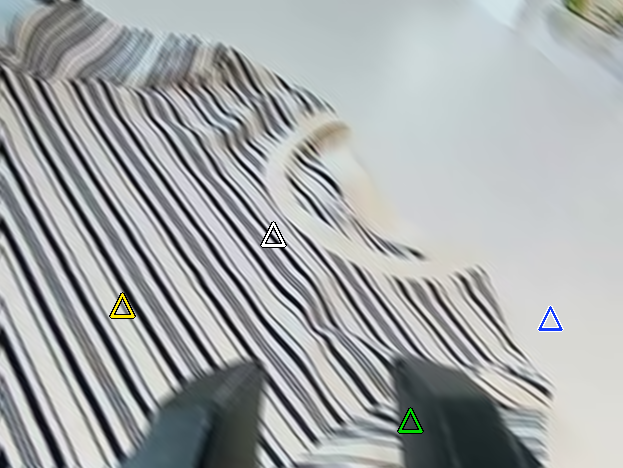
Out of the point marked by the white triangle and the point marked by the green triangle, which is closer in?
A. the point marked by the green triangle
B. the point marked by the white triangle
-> A.
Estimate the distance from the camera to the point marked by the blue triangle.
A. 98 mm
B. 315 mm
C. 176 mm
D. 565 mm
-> B.
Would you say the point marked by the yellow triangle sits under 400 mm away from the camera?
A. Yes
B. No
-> A.
